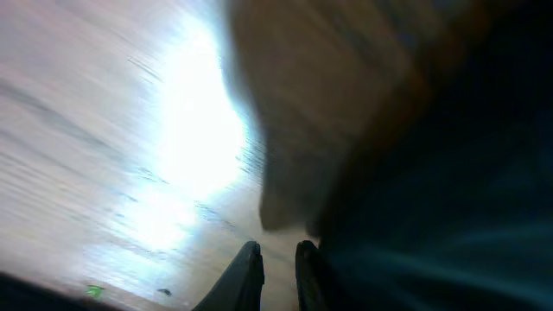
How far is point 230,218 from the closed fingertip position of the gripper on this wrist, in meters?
0.021

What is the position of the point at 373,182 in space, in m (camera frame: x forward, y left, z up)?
(0.084, -0.028, -0.008)

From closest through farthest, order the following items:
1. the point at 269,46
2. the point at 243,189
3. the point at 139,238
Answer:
the point at 269,46 < the point at 243,189 < the point at 139,238

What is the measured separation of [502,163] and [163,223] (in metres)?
0.112

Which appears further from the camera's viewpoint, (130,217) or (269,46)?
(130,217)

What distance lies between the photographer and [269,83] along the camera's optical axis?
69 mm

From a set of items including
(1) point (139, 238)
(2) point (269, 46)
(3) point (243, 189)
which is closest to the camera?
(2) point (269, 46)

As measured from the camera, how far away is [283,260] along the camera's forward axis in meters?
0.076

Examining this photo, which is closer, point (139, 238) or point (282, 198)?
point (282, 198)

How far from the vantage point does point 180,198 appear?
9.9cm

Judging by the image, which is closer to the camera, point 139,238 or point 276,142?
point 276,142

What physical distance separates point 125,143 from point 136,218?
37mm

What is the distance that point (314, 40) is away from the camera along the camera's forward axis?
0.061 meters

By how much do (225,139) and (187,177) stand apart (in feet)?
0.071

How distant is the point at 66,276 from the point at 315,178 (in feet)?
0.485

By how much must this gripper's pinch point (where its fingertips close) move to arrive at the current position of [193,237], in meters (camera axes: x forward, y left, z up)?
(0.017, 0.033, 0.001)

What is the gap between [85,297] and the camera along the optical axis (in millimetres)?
161

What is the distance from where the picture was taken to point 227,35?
6.3 cm

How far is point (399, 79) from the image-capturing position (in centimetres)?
6.4

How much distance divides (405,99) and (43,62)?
9.2cm

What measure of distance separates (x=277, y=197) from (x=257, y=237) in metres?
0.024

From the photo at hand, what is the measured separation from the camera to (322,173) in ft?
0.277

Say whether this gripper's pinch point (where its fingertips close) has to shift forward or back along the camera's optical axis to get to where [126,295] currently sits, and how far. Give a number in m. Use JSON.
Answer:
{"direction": "forward", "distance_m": 0.057}

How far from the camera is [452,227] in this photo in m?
0.090

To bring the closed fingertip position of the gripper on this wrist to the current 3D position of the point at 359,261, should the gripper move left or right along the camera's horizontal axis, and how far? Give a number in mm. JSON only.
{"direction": "right", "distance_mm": 32}

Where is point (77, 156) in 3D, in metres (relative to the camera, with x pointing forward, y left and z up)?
(0.091, 0.066, 0.000)

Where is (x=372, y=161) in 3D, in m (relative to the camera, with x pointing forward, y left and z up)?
(0.079, -0.027, -0.002)
